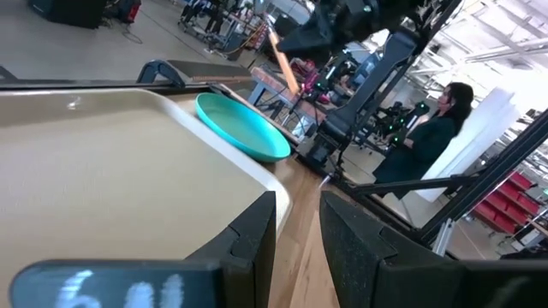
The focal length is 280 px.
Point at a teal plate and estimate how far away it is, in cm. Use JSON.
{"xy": [236, 123], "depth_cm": 70.3}
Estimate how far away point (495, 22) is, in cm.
414.8
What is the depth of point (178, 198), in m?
0.36
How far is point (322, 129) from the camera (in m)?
0.75
